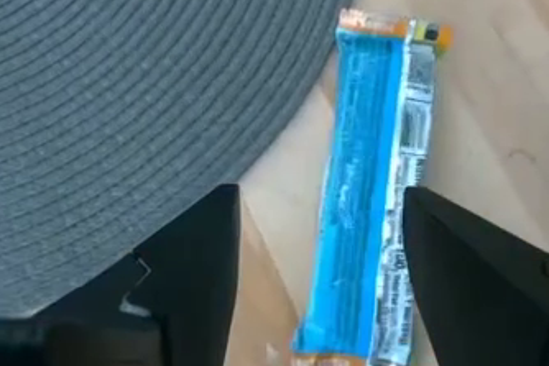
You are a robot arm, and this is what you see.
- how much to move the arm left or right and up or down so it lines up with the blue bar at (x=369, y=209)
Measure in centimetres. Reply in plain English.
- Shift 2.2 cm right and 3.6 cm down.
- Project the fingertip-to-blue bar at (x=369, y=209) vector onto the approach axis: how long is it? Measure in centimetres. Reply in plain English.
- The blue bar at (x=369, y=209) is 6.1 cm ahead.
